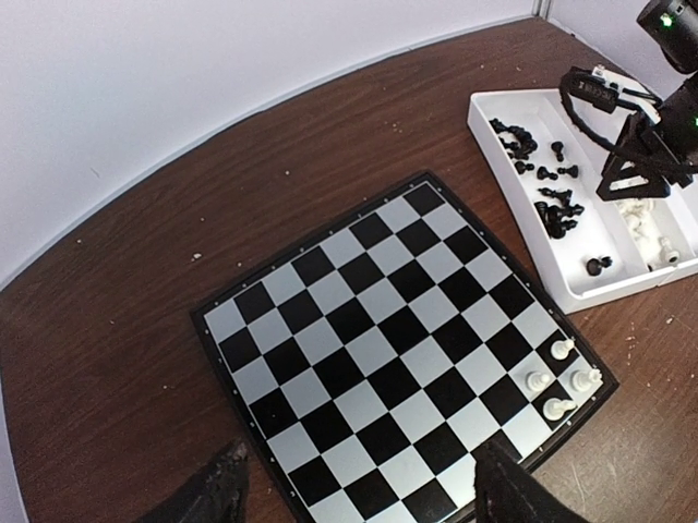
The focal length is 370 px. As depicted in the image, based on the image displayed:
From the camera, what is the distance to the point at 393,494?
0.789 feet

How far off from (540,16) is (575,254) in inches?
22.65

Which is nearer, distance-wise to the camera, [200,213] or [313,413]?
[313,413]

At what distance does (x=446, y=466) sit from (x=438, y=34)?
0.641 metres

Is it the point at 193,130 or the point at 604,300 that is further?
the point at 193,130

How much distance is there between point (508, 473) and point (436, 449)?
0.201 m

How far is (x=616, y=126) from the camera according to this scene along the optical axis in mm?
384

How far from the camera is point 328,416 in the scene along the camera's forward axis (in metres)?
0.272

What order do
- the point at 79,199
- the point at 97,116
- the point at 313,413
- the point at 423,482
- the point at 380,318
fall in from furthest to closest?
the point at 79,199 > the point at 97,116 > the point at 380,318 > the point at 313,413 > the point at 423,482

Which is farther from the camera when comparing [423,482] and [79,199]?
[79,199]

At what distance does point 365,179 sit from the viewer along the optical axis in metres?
0.392

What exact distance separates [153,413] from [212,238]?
19.4 cm

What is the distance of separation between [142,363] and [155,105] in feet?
1.061

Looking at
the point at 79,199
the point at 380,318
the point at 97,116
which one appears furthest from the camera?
the point at 79,199

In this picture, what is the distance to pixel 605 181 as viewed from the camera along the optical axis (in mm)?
302

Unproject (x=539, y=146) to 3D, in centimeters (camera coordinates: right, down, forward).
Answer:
(21.7, -15.2, 39.1)

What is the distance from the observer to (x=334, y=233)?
345 millimetres

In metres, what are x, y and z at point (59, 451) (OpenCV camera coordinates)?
(-0.332, 0.199, 0.280)

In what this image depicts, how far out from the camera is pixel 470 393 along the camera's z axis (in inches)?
10.56

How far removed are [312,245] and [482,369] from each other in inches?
7.38

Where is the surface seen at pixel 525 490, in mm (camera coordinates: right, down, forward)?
(36, 48, 65)

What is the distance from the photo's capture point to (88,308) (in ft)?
1.168

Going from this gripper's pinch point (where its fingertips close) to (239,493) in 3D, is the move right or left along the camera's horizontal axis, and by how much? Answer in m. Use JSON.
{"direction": "left", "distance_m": 0.034}

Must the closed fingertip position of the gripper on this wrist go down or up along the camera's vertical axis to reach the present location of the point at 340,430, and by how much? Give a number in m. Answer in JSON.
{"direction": "down", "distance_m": 0.069}

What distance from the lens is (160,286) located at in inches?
14.12

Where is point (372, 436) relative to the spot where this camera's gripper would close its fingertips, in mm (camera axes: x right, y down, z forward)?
(9, 72, 169)

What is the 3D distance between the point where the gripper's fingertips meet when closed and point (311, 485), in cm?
19.4
